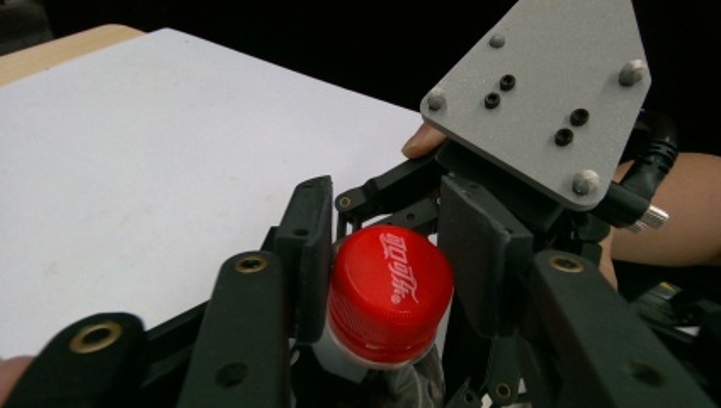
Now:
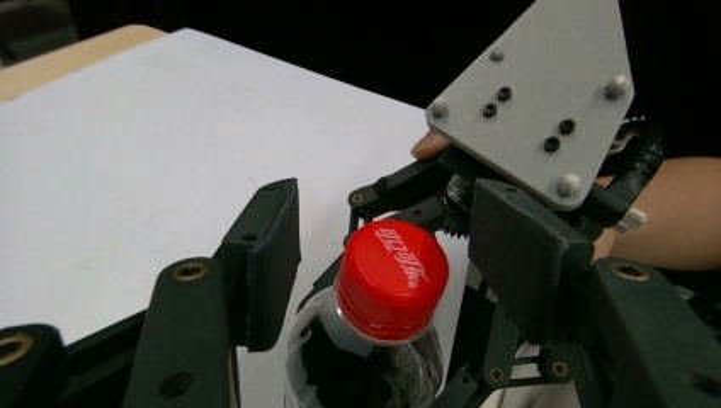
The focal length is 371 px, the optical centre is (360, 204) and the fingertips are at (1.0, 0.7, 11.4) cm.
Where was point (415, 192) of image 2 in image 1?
[407, 194]
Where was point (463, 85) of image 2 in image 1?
[461, 74]
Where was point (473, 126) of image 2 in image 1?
[474, 119]
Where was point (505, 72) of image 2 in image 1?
[507, 59]
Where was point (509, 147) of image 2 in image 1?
[515, 140]
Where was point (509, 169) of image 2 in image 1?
[516, 165]
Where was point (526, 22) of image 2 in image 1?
[527, 5]
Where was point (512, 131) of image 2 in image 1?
[518, 123]
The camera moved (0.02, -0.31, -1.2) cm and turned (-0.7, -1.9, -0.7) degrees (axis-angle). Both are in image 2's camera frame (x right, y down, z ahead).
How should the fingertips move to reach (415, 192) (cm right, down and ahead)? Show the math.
In image 1: (407, 194)
Lens distortion: small
Without the rotation = (407, 194) rotated by (0.7, 1.9, 0.7) degrees = (420, 190)
Parallax in x = 420 - 415 = 5 px, too small to triangulate
Depth by eye ≈ 20.9 cm
Right of the camera = (x - centre x) · depth / focal length = (415 - 360) · 20.9 / 371 = 3.1 cm
Down from the camera = (y - centre y) · depth / focal length = (192 - 204) · 20.9 / 371 = -0.7 cm
Offset = (right, down, depth) - fingertips = (3.1, -0.7, 20.9) - (1.0, 0.7, 11.4) = (2.1, -1.4, 9.5) cm
Between the fingers? no
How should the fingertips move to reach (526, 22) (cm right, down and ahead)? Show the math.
In image 1: (527, 5)
Lens distortion: small
Without the rotation = (527, 5) rotated by (0.7, 1.9, 0.7) degrees = (546, -2)
Parallax in y = -2 - 22 = -24 px
Pixels from centre = -2 - 204 = -206 px
Depth = (focal length · move down - pixels from centre · move ahead) / parallax = (371 · (-0.31) - (-206) · (-1.2)) / (-24) = (-115.01 - 247.2) / (-24) = -362.21 / (-24) = 15.1 cm
Right of the camera = (x - centre x) · depth / focal length = (526 - 360) · 15.1 / 371 = 6.8 cm
Down from the camera = (y - centre y) · depth / focal length = (22 - 204) · 15.1 / 371 = -7.4 cm
Offset = (right, down, depth) - fingertips = (6.8, -7.4, 15.1) - (1.0, 0.7, 11.4) = (5.8, -8.1, 3.7) cm
Between the fingers? no
